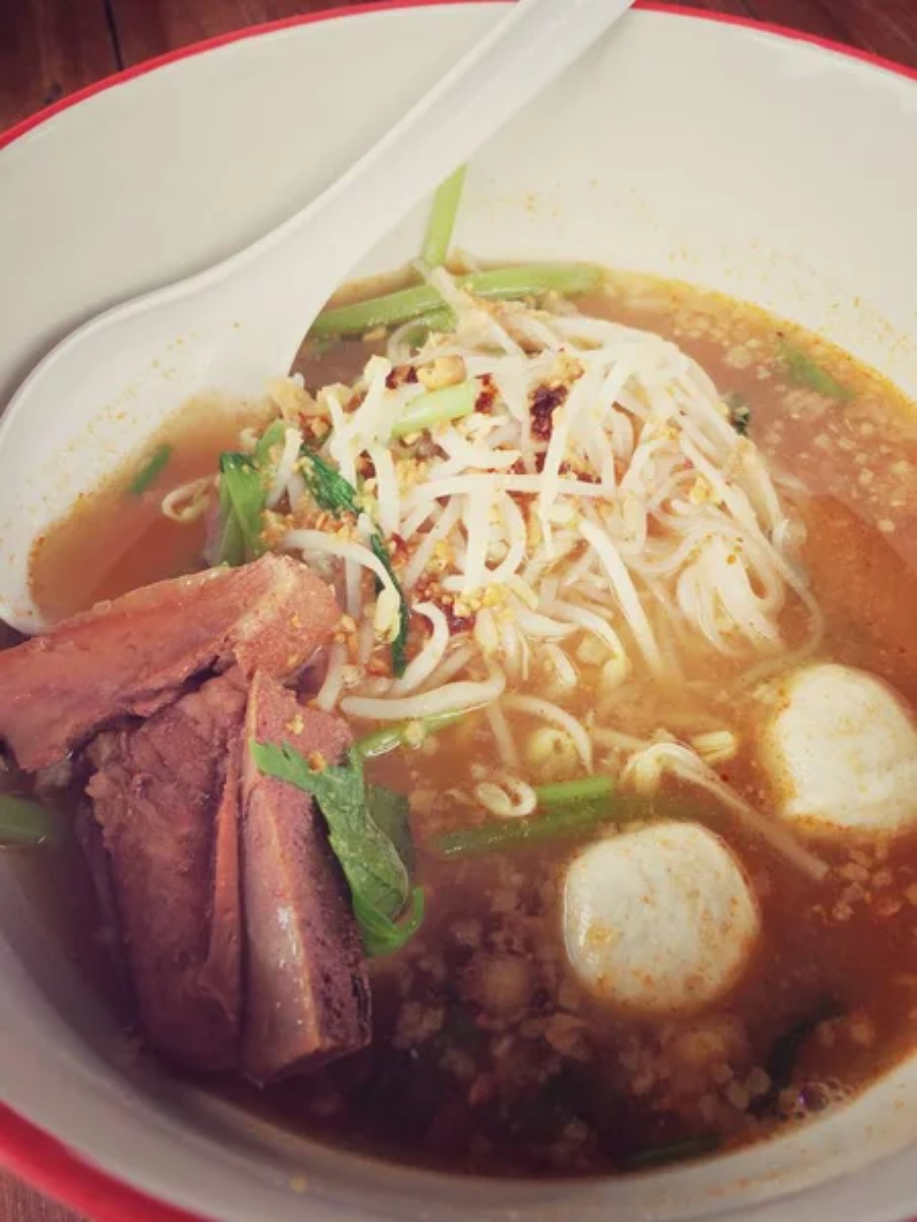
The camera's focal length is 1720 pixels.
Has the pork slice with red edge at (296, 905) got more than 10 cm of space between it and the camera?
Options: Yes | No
Yes
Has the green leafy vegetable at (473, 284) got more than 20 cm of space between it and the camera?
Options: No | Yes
Yes
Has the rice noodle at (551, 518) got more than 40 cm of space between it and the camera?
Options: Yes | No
No
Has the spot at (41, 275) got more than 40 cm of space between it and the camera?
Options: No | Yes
No
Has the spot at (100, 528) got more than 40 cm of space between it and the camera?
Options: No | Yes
No
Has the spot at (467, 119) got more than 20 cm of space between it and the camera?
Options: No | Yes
Yes
